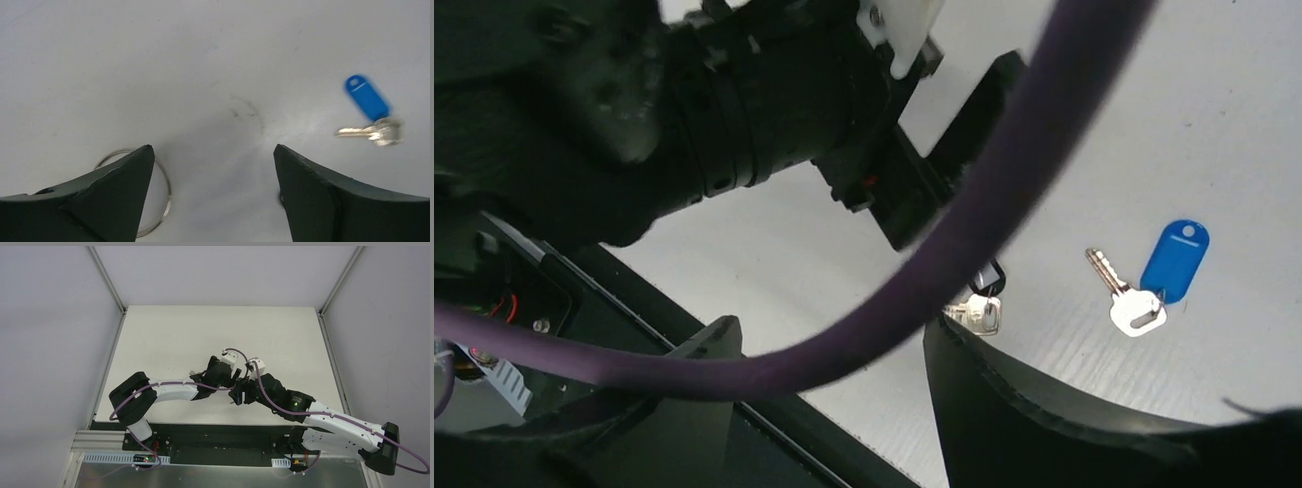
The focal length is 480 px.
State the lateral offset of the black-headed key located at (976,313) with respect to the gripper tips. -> 8.6 cm right to line up with the black-headed key located at (976,313).
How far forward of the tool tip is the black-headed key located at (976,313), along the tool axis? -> Around 8.1 cm to go.
